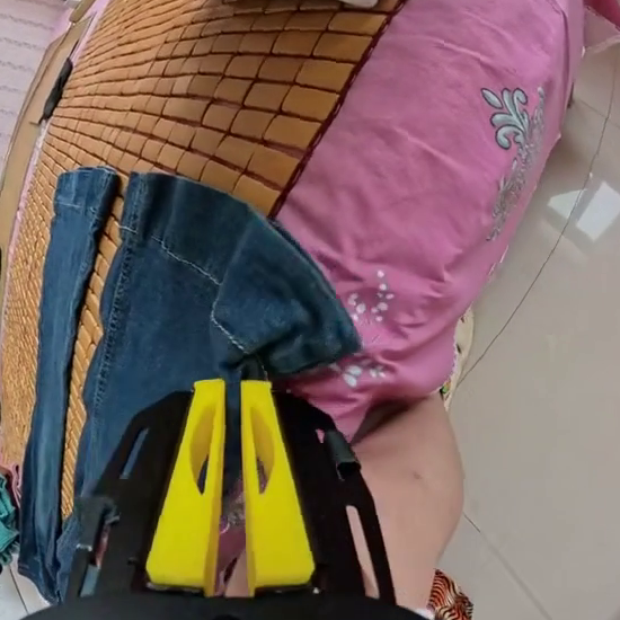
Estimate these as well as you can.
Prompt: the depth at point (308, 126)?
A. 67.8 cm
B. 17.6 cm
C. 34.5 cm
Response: B. 17.6 cm

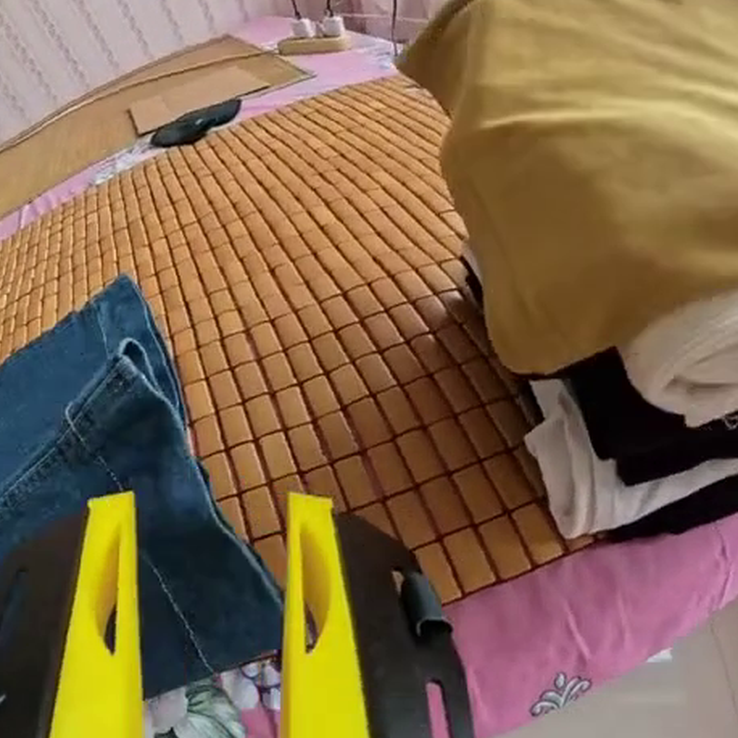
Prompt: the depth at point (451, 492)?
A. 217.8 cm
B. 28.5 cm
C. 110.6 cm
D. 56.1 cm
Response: B. 28.5 cm

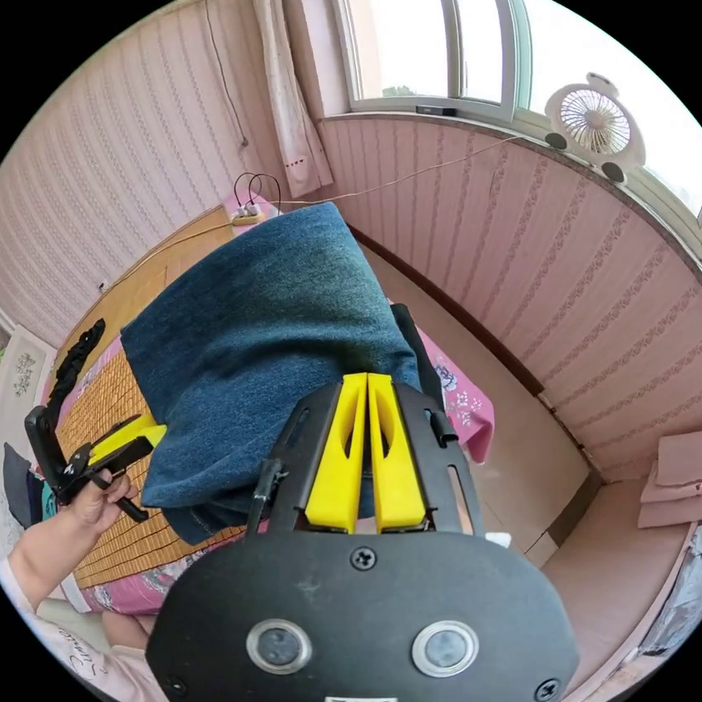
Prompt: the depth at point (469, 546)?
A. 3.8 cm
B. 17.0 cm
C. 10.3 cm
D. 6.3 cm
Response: A. 3.8 cm

